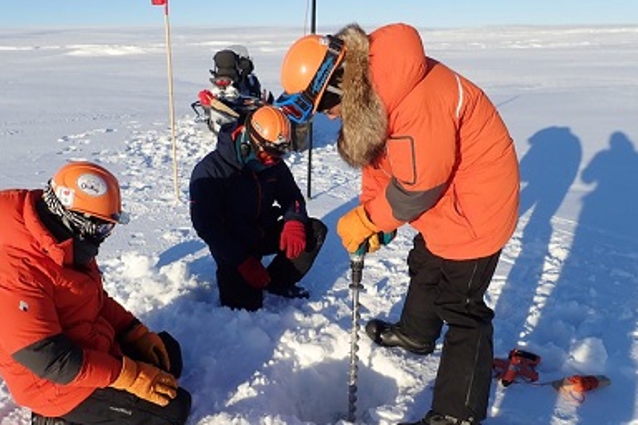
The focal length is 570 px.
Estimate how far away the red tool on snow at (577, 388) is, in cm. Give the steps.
Endpoints: (551, 383), (609, 383)
Actual size: about 30.8 cm
Size in pixels = 609 - 551 = 58 px
Depth = focal length * actual size / size in pixels = 570 * 30.8 / 58 = 302.7 cm
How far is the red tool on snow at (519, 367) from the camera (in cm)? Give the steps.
Endpoints: (493, 362), (540, 362)
Actual size: about 25.9 cm
Size in pixels = 540 - 493 = 47 px
Depth = focal length * actual size / size in pixels = 570 * 25.9 / 47 = 314.1 cm
